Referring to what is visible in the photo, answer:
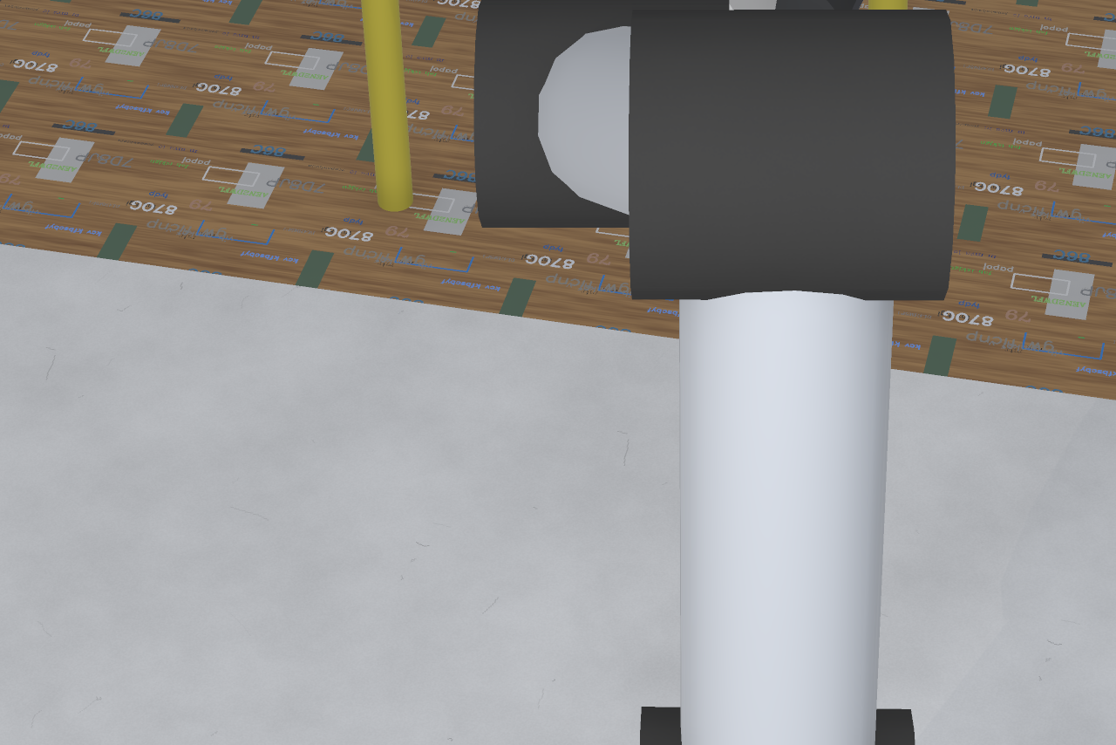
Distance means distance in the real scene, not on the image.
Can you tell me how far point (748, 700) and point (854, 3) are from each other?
1.257 feet

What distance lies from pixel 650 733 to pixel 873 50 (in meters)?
0.23

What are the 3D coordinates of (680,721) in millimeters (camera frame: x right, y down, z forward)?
(35, 99, 921)

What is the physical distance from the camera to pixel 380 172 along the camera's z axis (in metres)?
2.50

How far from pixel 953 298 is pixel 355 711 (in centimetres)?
136.7

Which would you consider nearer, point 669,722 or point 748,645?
point 748,645

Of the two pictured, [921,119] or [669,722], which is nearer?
[921,119]

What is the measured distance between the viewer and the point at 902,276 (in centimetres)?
78.3

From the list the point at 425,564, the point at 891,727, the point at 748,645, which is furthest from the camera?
the point at 425,564

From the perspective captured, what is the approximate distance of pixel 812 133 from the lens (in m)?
0.77

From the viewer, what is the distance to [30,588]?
1172mm

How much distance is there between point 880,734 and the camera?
0.91 meters

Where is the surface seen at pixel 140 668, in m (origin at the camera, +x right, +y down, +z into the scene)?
(-0.147, 0.104, 1.140)

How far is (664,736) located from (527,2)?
0.787 feet

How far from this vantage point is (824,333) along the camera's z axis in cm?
80.2

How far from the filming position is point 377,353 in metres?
1.26

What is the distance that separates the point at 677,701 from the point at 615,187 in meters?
0.28

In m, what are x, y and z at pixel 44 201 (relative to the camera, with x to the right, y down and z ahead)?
(-0.405, -0.134, 2.548)

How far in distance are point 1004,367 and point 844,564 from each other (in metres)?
1.54

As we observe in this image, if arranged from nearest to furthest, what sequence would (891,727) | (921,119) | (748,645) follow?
(921,119) → (748,645) → (891,727)

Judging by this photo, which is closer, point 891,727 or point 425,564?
point 891,727

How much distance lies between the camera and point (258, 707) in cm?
112.5

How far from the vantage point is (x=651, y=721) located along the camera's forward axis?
0.92 meters
